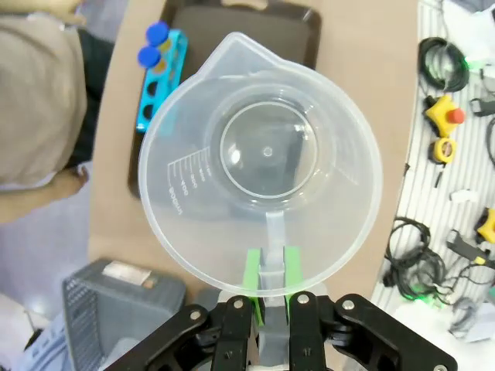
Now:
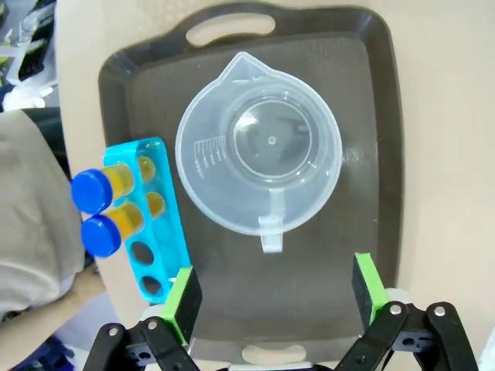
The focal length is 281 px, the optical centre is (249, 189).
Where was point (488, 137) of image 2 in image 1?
[375, 95]
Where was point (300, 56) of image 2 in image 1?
[273, 24]
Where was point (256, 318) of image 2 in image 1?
hidden
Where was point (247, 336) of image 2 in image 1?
hidden
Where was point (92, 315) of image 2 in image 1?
[20, 253]
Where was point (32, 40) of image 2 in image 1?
out of view
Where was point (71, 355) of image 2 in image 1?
out of view
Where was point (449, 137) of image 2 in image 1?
[346, 86]
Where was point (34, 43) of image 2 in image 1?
out of view
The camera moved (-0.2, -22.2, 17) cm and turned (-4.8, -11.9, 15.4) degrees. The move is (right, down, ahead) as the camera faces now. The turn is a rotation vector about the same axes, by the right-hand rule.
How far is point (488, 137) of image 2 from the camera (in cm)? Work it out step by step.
Match in image 1: (375, 95)
Lens distortion: too large to triangulate
Estimated depth ≈ 22.6 cm
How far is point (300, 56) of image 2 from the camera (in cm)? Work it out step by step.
Match in image 1: (273, 24)
Lens distortion: too large to triangulate
Estimated depth ≈ 23.8 cm
